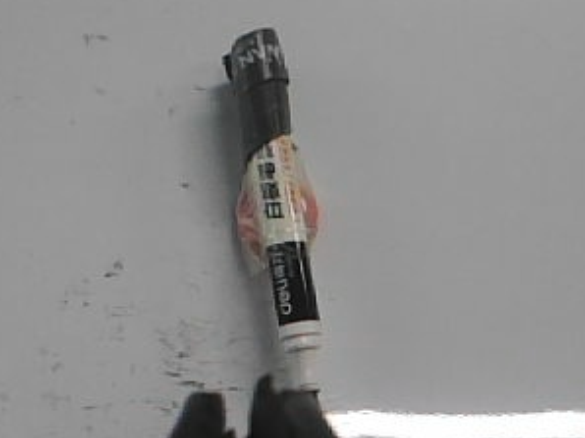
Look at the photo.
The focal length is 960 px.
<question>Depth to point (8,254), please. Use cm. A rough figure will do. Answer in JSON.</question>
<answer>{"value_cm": 35}</answer>
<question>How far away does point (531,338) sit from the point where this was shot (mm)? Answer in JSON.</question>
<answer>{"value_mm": 350}</answer>
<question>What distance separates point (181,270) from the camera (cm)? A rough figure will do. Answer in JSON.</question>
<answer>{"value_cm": 35}</answer>
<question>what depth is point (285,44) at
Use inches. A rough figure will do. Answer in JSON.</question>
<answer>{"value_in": 15}</answer>
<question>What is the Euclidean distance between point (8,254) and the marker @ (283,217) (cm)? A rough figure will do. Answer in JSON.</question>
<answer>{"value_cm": 10}</answer>
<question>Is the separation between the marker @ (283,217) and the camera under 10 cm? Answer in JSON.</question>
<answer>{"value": false}</answer>
